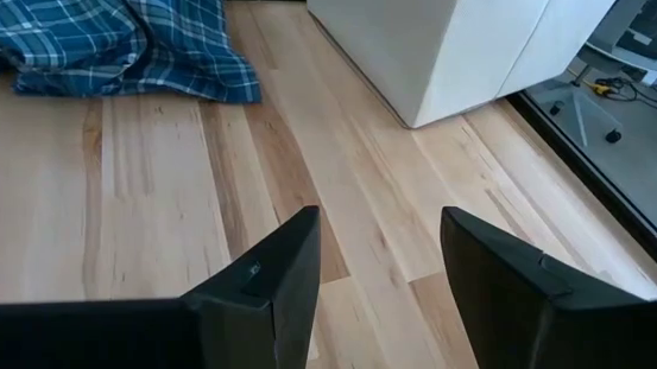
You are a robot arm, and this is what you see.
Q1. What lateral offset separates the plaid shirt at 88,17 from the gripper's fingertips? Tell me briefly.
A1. About 267 millimeters left.

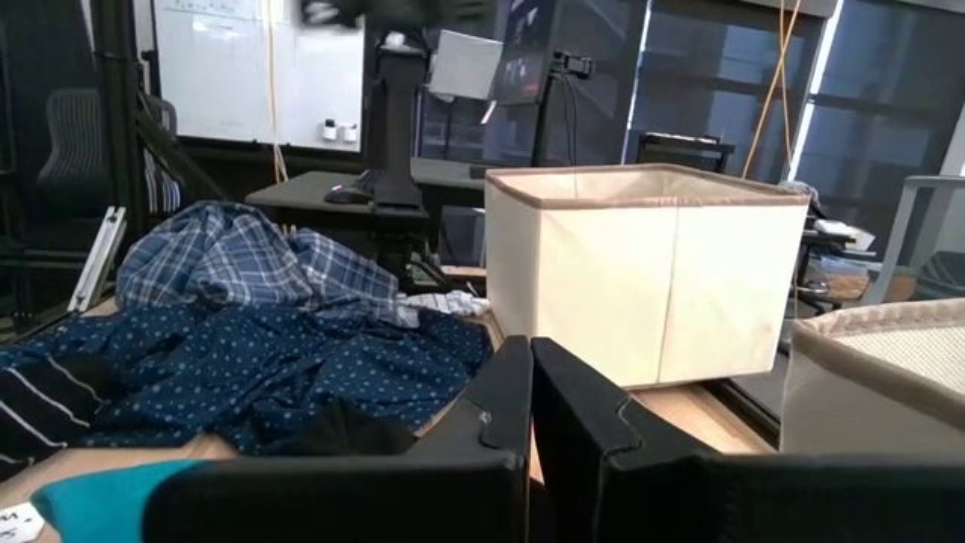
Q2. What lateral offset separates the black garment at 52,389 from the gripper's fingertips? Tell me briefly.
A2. About 338 millimeters left.

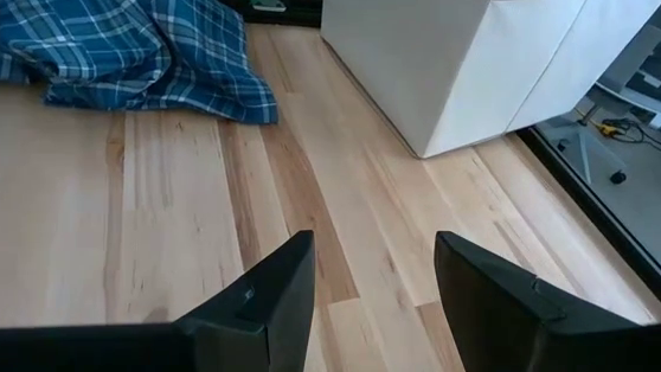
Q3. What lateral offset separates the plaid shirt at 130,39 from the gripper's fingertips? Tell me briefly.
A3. About 230 millimeters left.

